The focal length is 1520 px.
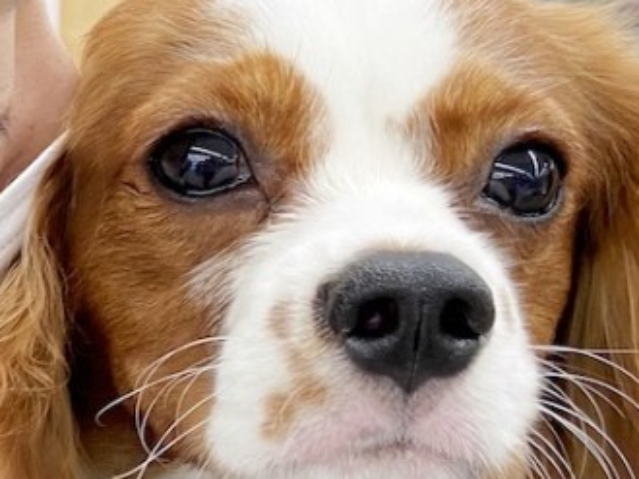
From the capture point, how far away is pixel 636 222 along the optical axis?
1028 mm

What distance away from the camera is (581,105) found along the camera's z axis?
100cm

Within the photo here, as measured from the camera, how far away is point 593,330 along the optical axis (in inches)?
40.5

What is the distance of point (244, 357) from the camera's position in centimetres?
82

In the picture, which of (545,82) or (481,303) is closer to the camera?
(481,303)

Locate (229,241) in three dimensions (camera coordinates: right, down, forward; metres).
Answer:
(-0.05, 0.00, 0.88)

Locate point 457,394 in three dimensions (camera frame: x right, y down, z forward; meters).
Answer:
(0.07, 0.08, 0.80)

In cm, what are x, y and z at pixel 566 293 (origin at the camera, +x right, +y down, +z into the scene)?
(16, 4, 101)

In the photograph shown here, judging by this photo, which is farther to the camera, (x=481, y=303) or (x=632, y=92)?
(x=632, y=92)

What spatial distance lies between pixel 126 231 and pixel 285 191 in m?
0.10

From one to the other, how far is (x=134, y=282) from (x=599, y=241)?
1.06 ft

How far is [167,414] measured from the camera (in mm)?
873

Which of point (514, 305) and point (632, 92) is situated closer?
point (514, 305)

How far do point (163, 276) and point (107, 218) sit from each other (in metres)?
0.05

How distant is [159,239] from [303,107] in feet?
0.37

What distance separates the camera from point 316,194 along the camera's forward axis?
88cm

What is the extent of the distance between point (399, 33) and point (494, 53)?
2.7 inches

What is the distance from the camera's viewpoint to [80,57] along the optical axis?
96 centimetres

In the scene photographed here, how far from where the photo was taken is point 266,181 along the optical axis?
2.89ft

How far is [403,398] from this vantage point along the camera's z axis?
0.79 meters

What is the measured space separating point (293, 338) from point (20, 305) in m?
0.15
